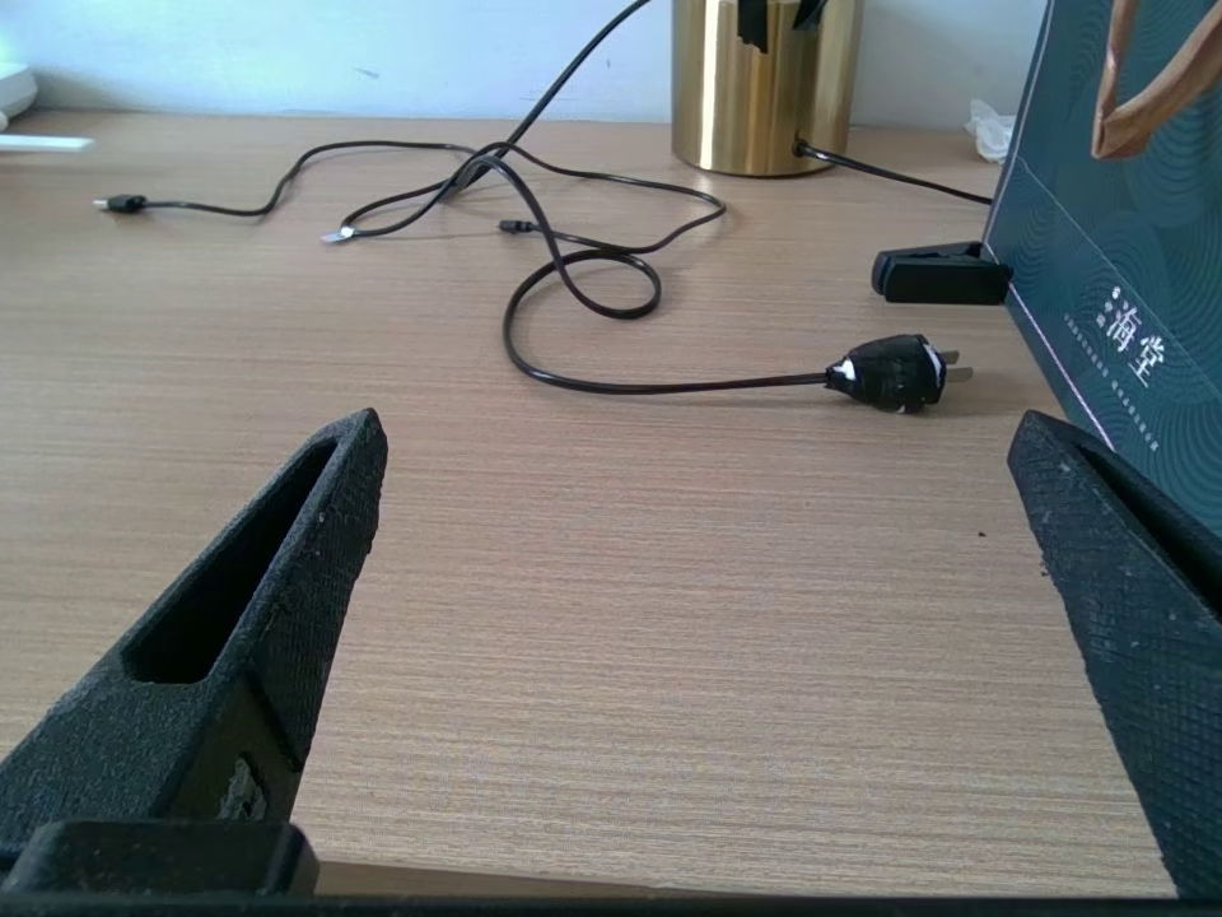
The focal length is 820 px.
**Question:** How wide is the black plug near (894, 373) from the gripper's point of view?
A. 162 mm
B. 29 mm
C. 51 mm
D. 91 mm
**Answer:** B. 29 mm

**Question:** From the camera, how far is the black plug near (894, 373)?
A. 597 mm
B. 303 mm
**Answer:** B. 303 mm

